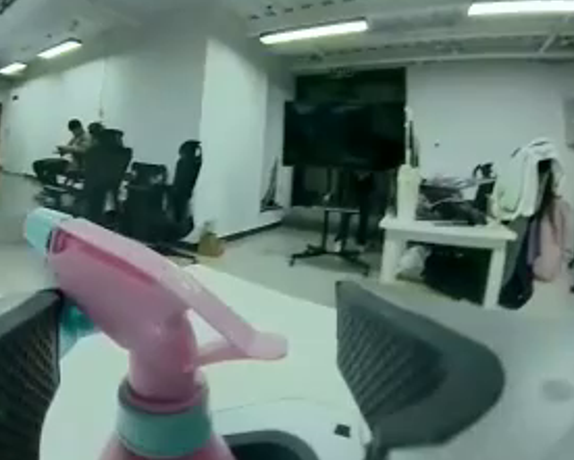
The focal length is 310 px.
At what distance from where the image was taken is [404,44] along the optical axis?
3.707m

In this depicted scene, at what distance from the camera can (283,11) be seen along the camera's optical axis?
303.1 centimetres

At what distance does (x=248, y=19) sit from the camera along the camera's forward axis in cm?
320.0

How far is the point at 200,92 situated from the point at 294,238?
2.048m

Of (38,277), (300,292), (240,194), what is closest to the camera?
(38,277)

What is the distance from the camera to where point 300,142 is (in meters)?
3.423

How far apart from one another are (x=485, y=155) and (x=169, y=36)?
4234mm

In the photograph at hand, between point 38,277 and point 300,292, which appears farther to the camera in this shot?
point 300,292

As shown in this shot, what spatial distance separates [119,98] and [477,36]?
4.315m

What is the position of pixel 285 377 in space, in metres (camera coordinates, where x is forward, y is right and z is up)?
(0.406, 0.004, -0.185)

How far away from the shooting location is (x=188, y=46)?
9.216 feet

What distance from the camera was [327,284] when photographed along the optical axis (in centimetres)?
271.1

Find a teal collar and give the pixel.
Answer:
[154, 423]

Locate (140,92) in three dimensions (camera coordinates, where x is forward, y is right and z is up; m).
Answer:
(3.048, -1.636, 1.526)

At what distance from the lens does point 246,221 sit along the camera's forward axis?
3.911m

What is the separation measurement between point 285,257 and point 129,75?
274.7cm

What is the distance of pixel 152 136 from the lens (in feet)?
10.104

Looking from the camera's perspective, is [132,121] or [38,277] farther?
[132,121]
